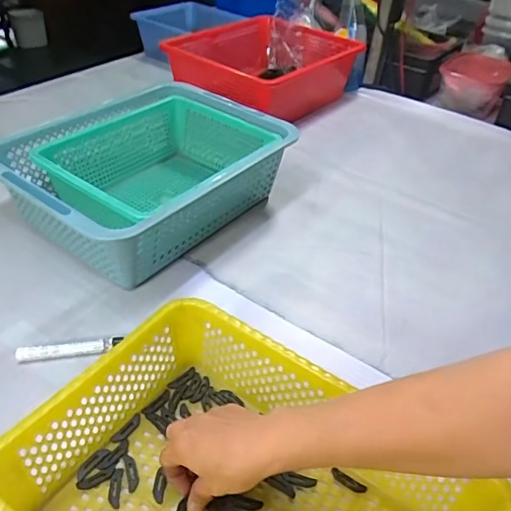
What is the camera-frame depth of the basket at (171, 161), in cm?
73.8
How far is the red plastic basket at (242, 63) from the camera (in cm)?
105.6
